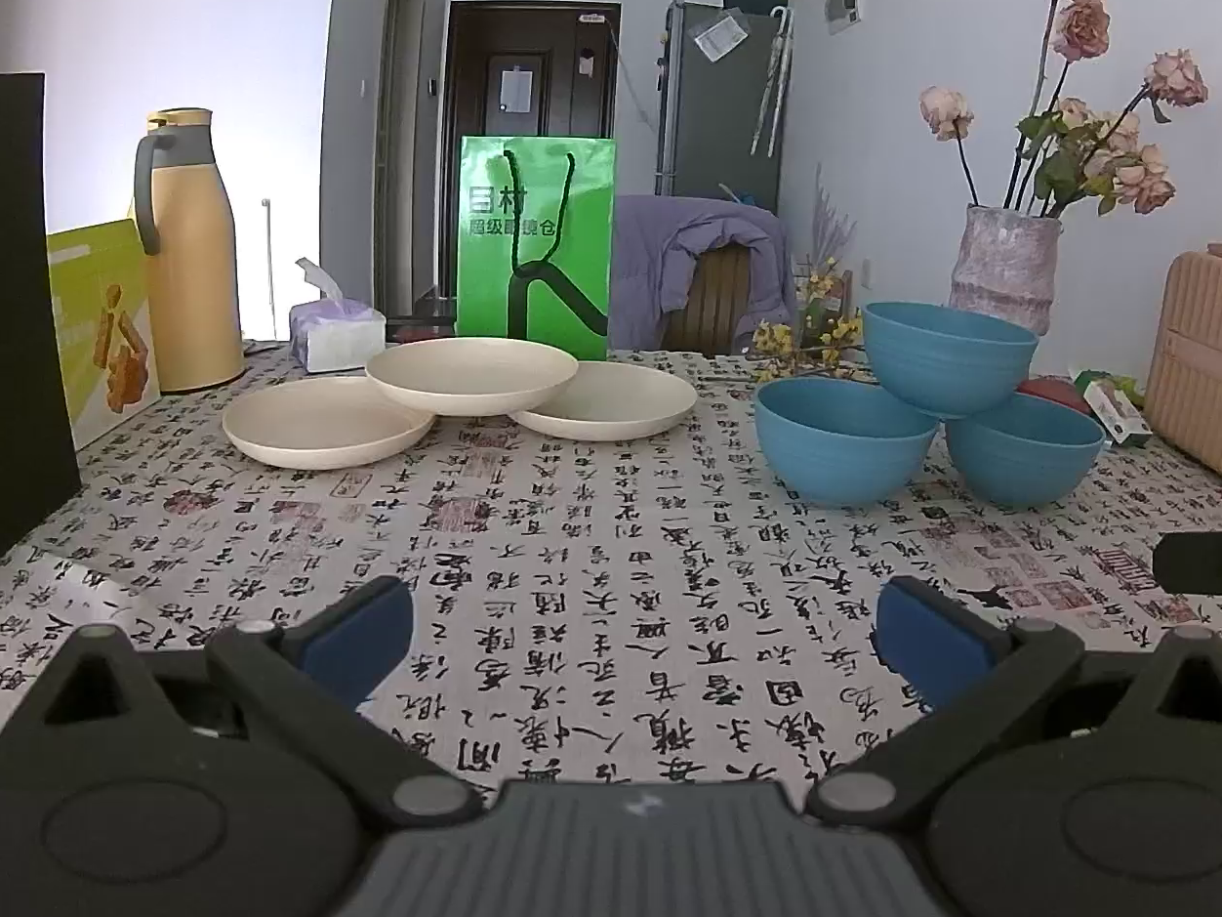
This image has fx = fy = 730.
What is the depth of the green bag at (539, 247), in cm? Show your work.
Actual size ~ 18.0 cm
Endpoints: (458, 245), (609, 249)
Apparent size = sqrt((609 - 458)**2 + (249 - 245)**2) = 151 px
Depth = focal length * actual size / apparent size = 730 * 18.0 / 151 = 87.0 cm
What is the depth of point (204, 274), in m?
0.728
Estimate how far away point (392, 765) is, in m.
0.065
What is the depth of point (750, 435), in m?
0.737
